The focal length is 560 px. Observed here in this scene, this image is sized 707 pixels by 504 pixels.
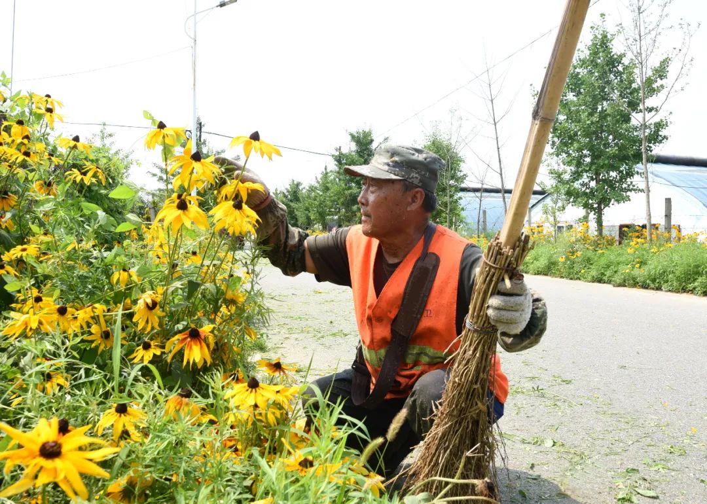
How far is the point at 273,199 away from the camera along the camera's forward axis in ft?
9.30

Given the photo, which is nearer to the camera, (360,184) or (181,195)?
(181,195)

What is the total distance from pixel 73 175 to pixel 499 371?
2.48 m

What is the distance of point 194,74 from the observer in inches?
706

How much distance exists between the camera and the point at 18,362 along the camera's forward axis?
2035 millimetres

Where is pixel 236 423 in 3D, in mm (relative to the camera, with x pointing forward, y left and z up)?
(1597, 333, -488)

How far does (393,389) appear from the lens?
2668 mm

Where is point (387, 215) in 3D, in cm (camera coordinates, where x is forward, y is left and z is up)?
(270, -16, 18)

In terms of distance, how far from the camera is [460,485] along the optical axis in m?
2.12

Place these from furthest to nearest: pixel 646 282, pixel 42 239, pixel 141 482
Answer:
pixel 646 282 → pixel 42 239 → pixel 141 482

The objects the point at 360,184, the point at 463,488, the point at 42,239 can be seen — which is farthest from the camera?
the point at 360,184

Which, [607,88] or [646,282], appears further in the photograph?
[607,88]

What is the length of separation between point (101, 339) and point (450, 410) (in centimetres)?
137

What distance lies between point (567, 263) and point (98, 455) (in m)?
14.9

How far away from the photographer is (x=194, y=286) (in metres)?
2.19

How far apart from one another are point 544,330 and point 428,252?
0.65 meters

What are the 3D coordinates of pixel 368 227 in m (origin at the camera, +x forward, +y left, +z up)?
(2.71, -0.07, 0.12)

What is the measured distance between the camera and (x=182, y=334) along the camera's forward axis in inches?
79.2

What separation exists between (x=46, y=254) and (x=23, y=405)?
1.32 m

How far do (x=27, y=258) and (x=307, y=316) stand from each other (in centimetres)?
540

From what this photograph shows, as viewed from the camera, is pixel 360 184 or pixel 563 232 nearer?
pixel 563 232

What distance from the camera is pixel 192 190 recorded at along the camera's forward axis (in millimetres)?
2135

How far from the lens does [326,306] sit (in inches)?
343
